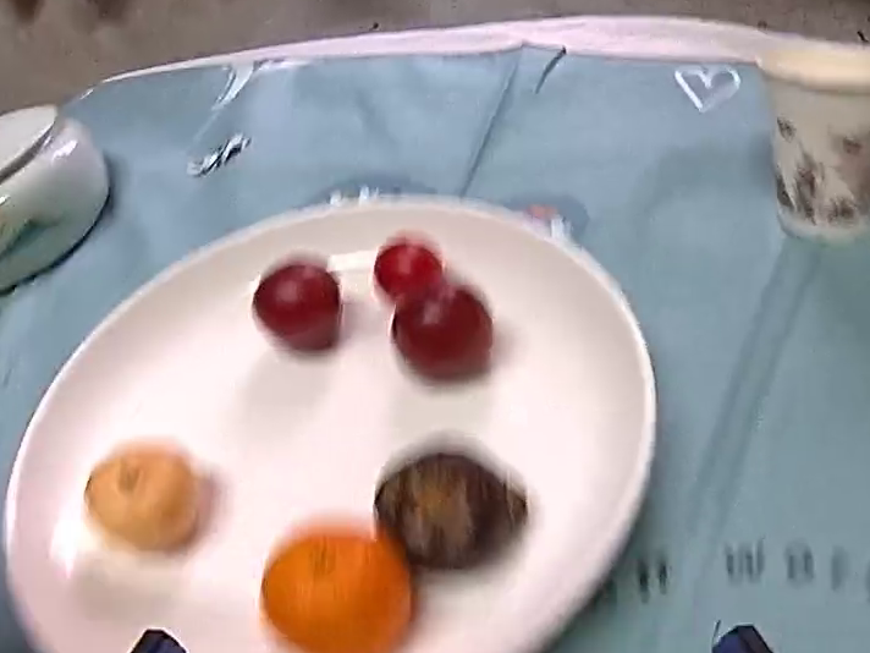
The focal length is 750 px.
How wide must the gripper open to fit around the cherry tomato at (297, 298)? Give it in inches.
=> Just about 1.5 inches.
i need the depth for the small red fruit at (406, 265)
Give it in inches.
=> 12.2 inches, roughly.
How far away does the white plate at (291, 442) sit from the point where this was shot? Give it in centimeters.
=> Roughly 29.7 centimeters from the viewpoint.
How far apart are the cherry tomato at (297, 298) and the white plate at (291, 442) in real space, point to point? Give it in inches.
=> It comes to 2.3 inches.
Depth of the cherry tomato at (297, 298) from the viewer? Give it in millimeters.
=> It's 303 millimeters away.
